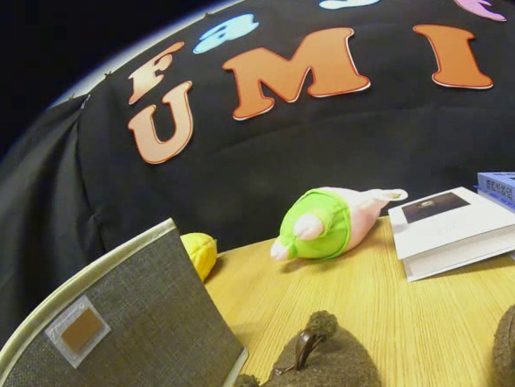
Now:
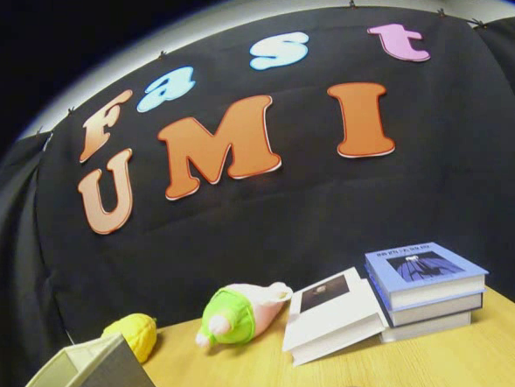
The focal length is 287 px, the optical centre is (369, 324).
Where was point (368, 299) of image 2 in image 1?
[499, 212]
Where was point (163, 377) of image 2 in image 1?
[223, 299]
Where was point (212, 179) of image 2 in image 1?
[290, 98]
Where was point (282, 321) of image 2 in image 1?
[379, 235]
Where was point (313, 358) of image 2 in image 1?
[435, 273]
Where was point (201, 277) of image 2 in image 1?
[271, 201]
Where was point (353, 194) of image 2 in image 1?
[453, 120]
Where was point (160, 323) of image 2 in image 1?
[221, 246]
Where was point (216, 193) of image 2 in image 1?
[294, 111]
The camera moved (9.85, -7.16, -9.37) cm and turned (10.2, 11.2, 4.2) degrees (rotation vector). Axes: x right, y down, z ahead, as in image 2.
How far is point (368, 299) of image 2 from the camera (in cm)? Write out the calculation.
Match in image 1: (499, 212)
Lens distortion: too large to triangulate
Estimated depth ≈ 47.0 cm
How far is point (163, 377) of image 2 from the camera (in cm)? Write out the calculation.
Match in image 1: (223, 299)
Lens distortion: too large to triangulate
Estimated depth ≈ 45.4 cm
